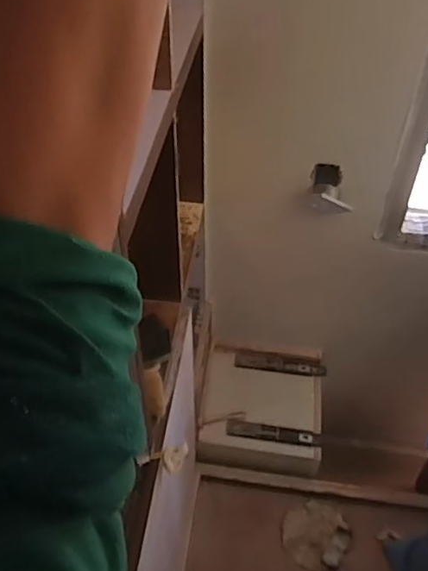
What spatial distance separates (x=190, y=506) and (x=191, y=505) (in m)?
0.01

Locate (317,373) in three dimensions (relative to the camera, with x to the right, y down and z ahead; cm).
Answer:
(31.1, 26.0, 170.5)

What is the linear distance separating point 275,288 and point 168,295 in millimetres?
600

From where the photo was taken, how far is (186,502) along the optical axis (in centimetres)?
147.7

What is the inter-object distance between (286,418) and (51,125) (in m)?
1.50

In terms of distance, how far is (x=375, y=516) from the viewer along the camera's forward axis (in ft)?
4.96

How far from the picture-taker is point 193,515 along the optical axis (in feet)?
4.91

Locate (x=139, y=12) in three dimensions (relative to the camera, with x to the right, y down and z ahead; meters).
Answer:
(-0.028, -0.103, 0.198)

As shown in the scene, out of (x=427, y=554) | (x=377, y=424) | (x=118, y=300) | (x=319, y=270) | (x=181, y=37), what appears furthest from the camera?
(x=377, y=424)

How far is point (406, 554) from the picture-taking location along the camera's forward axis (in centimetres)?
140.7

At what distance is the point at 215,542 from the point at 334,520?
0.32 m

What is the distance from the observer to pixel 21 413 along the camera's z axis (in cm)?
16.6

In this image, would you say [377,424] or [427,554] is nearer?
[427,554]

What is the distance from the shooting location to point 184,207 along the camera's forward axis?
1319mm

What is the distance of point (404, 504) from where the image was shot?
1481mm

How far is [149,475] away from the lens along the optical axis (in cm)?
91.5

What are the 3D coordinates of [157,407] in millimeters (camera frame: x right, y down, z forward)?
(-98, 207, 963)

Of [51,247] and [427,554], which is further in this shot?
[427,554]

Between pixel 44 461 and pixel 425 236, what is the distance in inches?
53.68

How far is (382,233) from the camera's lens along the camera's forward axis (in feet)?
4.53

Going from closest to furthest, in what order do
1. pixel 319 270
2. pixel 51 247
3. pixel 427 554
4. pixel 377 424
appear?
1. pixel 51 247
2. pixel 427 554
3. pixel 319 270
4. pixel 377 424

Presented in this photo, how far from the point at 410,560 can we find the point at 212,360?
70.5cm

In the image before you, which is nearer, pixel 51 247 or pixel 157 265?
pixel 51 247
